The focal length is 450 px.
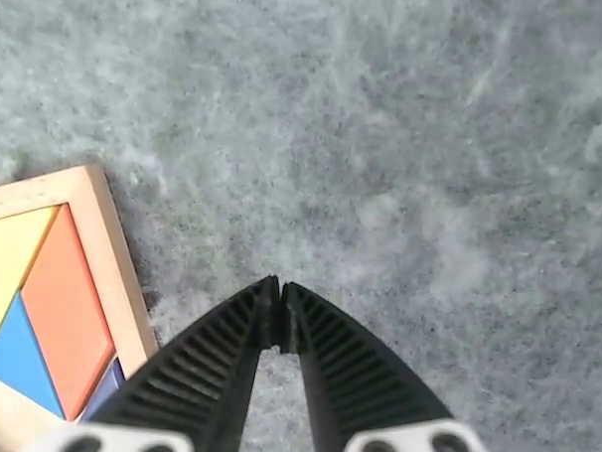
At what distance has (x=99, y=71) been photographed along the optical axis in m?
0.142

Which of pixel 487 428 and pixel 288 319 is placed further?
pixel 487 428

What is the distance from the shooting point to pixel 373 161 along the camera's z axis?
5.39 inches

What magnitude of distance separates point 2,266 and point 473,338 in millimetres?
154

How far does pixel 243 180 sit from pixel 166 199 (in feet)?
0.087

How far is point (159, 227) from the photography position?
0.149 metres

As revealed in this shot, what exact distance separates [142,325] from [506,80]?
0.136m

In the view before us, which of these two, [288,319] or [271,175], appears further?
[271,175]

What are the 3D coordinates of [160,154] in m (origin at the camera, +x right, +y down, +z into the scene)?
(-0.045, -0.023, 0.144)

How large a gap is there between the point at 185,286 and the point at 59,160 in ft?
0.190

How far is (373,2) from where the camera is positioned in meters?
0.129

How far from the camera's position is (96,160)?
147 millimetres

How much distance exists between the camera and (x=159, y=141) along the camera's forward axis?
0.144 m

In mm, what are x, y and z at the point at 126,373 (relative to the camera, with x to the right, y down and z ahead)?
(-57, 49, 151)

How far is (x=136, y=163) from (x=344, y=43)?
0.075 metres

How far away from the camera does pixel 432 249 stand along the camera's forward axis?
0.139 metres

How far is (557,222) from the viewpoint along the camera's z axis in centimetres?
13.3

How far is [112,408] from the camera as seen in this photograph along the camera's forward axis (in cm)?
8.3

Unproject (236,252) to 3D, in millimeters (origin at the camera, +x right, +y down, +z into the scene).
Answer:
(-21, 9, 148)

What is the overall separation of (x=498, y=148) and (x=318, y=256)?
0.064 m

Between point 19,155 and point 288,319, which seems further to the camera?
point 19,155
